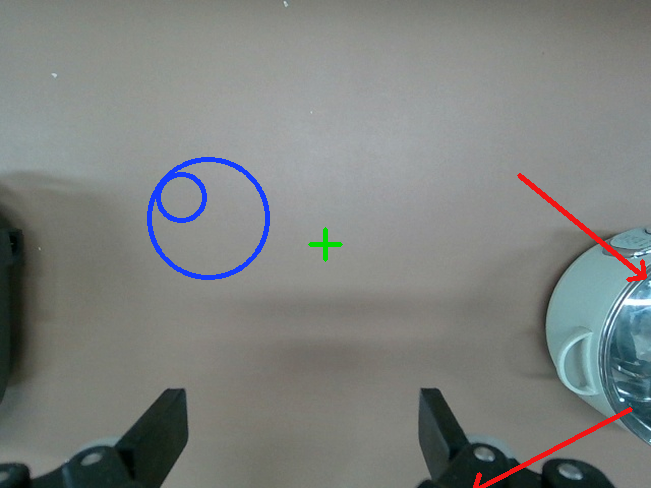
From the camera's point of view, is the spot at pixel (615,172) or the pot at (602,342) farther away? The spot at pixel (615,172)
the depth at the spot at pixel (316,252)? 548 millimeters
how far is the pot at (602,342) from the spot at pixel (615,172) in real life 240 millimeters
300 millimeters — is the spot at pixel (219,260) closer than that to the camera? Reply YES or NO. NO
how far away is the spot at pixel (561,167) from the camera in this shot 523 millimeters
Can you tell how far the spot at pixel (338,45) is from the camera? 521 millimeters
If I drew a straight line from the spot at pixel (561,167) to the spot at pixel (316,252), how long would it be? 349 millimeters
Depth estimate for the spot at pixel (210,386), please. 572 millimeters
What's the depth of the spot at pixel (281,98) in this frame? 531 millimeters
